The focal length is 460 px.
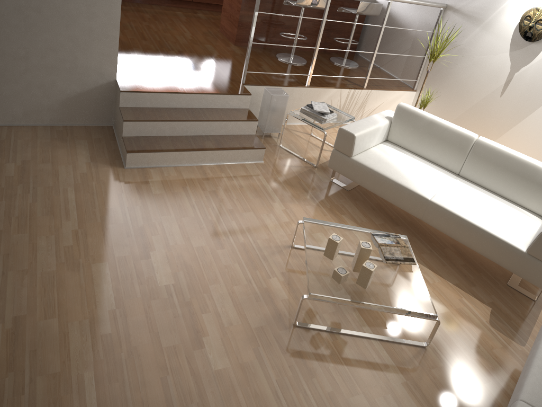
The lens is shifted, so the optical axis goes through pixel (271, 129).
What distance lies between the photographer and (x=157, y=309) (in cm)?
252

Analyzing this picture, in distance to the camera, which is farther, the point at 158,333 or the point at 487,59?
the point at 487,59

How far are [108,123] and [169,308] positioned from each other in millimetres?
2203

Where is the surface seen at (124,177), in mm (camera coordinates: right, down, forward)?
(-1124, 372, 3560)

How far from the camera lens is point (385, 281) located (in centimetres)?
272

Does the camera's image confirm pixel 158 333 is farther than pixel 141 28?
No

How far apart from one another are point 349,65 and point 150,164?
10.4 feet

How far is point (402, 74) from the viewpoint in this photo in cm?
587

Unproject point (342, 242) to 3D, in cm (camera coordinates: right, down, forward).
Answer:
(46, 73, 297)

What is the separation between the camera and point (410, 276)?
2802 millimetres

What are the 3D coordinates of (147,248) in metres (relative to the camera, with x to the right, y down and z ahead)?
(-0.78, 0.75, 2.93)

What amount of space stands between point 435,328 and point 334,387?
691 millimetres

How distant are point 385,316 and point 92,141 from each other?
269 cm

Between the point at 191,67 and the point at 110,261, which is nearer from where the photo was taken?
the point at 110,261

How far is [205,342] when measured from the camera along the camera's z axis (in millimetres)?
2395

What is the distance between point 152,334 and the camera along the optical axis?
7.80 ft

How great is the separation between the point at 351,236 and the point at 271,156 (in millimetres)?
1476

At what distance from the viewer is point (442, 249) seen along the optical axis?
3554 millimetres

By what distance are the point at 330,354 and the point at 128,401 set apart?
3.43 ft

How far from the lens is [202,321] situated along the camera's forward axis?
2.51 meters

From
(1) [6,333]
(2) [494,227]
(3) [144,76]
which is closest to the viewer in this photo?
(1) [6,333]

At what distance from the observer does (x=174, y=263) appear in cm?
285

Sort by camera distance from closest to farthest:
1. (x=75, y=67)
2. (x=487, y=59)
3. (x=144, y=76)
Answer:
(x=75, y=67) → (x=144, y=76) → (x=487, y=59)
